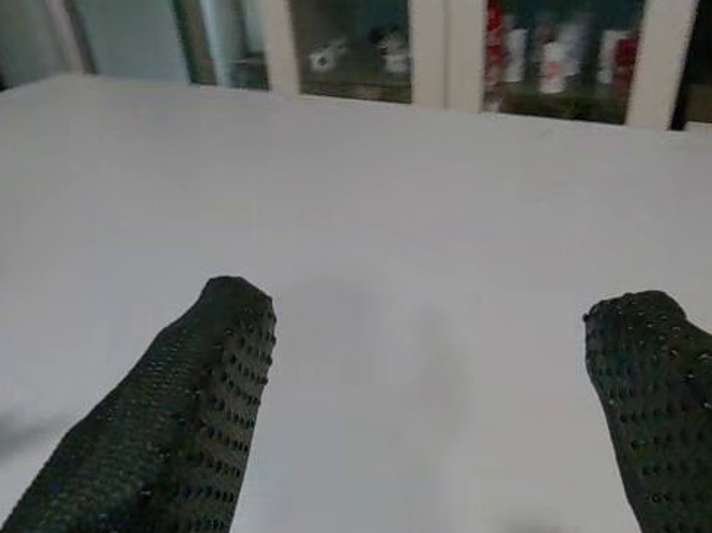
Operator: Depth estimate for the spot at (218, 478), please. Give it in millimetres. Roughly is fine.
Robot: 75
Operator: Would you say the spot at (202, 520) is behind the spot at (433, 365), depth-wise, from the camera's view? (Y/N)
Robot: N
Operator: Find the depth of the spot at (569, 73). Give it in millimetres. Roughly is fine.
Robot: 927
Operator: How far is the spot at (569, 73) to the spot at (202, 520) in millimetres? Roughly is fine.
Robot: 990
Operator: I'm trying to figure out if the spot at (633, 390) or the spot at (278, 29) is closer to the camera. Which?
Robot: spot at (633, 390)
